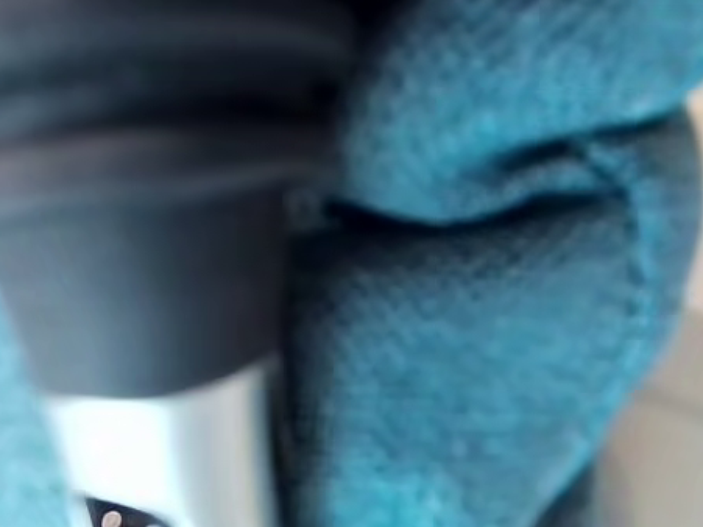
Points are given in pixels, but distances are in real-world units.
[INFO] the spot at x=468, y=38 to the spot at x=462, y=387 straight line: 43 mm
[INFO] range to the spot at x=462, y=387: 64 mm
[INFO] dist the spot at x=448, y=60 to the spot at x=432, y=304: 30 mm
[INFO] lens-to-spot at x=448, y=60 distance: 57 mm
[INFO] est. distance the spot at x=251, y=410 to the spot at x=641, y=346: 53 mm
